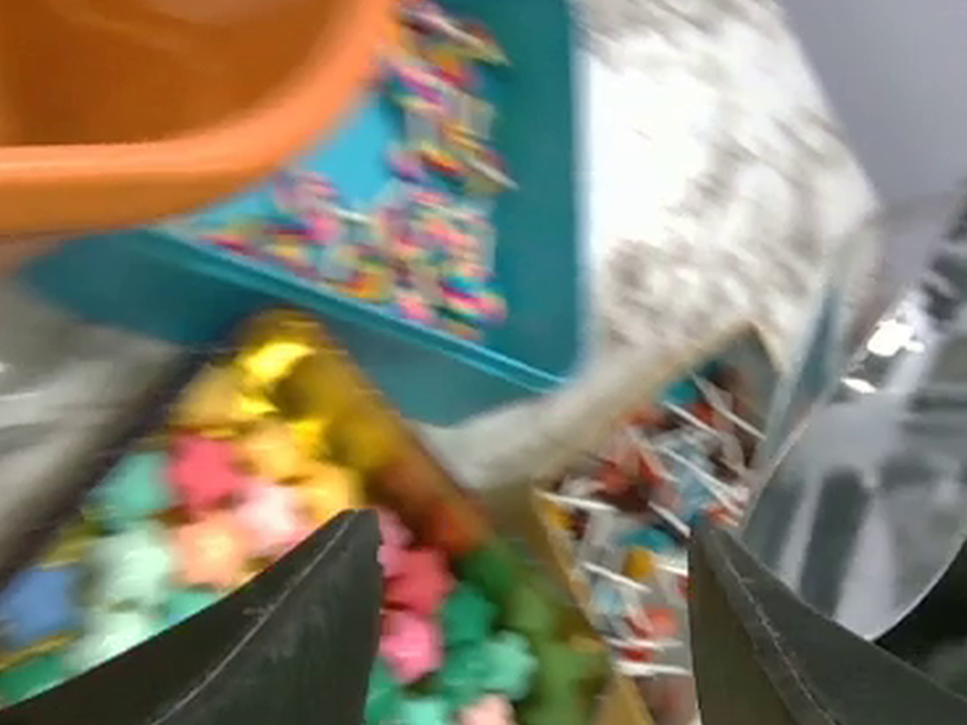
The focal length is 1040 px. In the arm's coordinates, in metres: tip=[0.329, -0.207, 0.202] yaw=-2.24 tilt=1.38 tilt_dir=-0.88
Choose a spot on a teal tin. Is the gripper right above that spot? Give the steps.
Teal tin: pixel (156, 283)
Going straight down, the gripper lands at: (42, 688)
Gap right in the picture ≈ -0.005 m (measured in the arm's xy plane; from this camera angle, the point appears right of the landing spot)
Gap up in the picture ≈ 0.103 m
Picture right, in the arm's axes = (cos(yaw), sin(yaw)) = (cos(-2.24), sin(-2.24)) = (-0.620, -0.784)
Picture up, in the arm's axes = (-sin(yaw), cos(yaw)) = (0.784, -0.620)
Move = gap right * picture right + gap up * picture up = -0.005 * (-0.620, -0.784) + 0.103 * (0.784, -0.620) = (0.084, -0.060) m
Target = tip + move = (0.329, -0.207) + (0.084, -0.060) = (0.413, -0.267) m
Length of the move = sqrt(0.084^2 + (-0.060)^2) = 0.103 m
Lined up (within 0.02 m)? 0.103 >= 0.02, so no
